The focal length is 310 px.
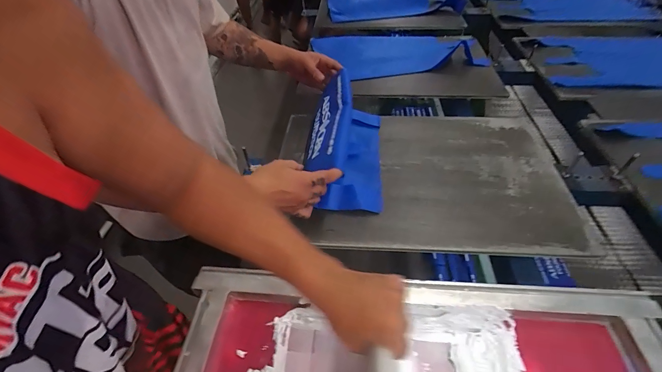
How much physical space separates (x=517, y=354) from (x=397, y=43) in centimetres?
108.0

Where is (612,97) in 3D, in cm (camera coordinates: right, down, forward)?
(77.4, -24.4, 84.7)

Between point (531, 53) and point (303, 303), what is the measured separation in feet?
3.588

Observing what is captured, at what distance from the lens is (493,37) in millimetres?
1172

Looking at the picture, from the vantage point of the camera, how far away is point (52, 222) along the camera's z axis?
0.163m

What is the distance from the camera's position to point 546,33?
3.458ft

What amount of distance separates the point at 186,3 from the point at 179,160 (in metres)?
0.429

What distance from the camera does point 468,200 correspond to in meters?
0.607

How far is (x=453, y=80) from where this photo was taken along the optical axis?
93.8 centimetres

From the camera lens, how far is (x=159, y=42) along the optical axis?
478 mm

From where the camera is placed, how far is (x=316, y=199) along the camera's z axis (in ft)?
1.764

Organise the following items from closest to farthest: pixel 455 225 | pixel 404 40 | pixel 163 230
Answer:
1. pixel 455 225
2. pixel 163 230
3. pixel 404 40

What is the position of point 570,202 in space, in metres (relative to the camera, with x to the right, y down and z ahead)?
(0.461, 0.032, 0.595)

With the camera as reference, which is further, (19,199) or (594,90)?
(594,90)

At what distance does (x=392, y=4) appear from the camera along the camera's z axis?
1.480 metres

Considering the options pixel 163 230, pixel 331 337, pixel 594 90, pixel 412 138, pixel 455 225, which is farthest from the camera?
pixel 594 90

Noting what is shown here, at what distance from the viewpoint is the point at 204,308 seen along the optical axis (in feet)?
1.515

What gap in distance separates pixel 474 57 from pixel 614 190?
56.1 centimetres

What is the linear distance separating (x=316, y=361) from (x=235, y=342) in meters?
0.122

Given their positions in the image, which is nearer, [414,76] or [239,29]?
[239,29]

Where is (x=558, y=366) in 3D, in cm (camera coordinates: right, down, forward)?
(30.1, 24.0, 40.8)

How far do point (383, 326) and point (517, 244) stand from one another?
35.6 cm

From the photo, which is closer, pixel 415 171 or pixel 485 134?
pixel 415 171
